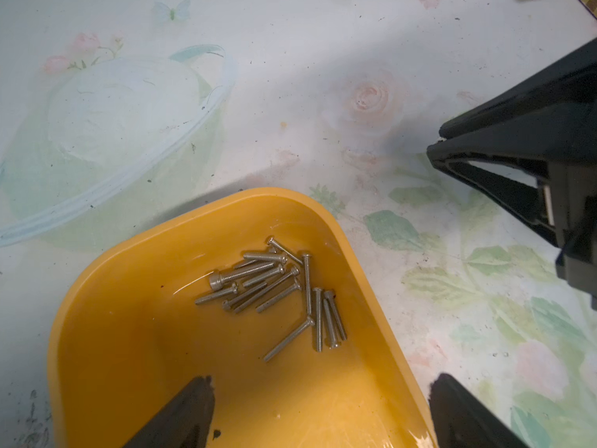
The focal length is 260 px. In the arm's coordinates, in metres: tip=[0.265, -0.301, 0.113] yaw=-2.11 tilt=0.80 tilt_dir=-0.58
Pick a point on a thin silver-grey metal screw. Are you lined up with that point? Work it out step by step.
Thin silver-grey metal screw: at (309, 323)
Spot straight below the gripper: (316, 352)
Offset right in the picture ≈ -0.005 m
Offset up in the picture ≈ 0.019 m
Picture right, in the arm's axes = (cos(yaw), sin(yaw)) = (cos(-2.11), sin(-2.11)) = (-0.513, -0.858)
Picture up, in the arm's axes = (-sin(yaw), cos(yaw)) = (0.858, -0.513)
Move = offset right * picture right + offset up * picture up = -0.005 * (-0.513, -0.858) + 0.019 * (0.858, -0.513) = (0.019, -0.005) m
Target = tip + move = (0.265, -0.301) + (0.019, -0.005) = (0.284, -0.306) m
Length of the move = sqrt(0.019^2 + (-0.005)^2) = 0.01965 m
Lined up (within 0.02 m)? 0.01965 < 0.02, so yes
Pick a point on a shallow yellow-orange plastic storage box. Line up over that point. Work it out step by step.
Shallow yellow-orange plastic storage box: at (134, 339)
Spot straight below the gripper: (316, 352)
Offset right in the picture ≈ -0.126 m
Offset up in the picture ≈ 0.010 m
Picture right, in the arm's axes = (cos(yaw), sin(yaw)) = (cos(-2.11), sin(-2.11)) = (-0.513, -0.858)
Picture up, in the arm's axes = (-sin(yaw), cos(yaw)) = (0.858, -0.513)
Move = offset right * picture right + offset up * picture up = -0.126 * (-0.513, -0.858) + 0.010 * (0.858, -0.513) = (0.073, 0.103) m
Target = tip + move = (0.265, -0.301) + (0.073, 0.103) = (0.338, -0.198) m
Length of the move = sqrt(0.073^2 + 0.103^2) = 0.126 m
Lined up to begin with (within 0.02 m)? 0.126 >= 0.02, so no
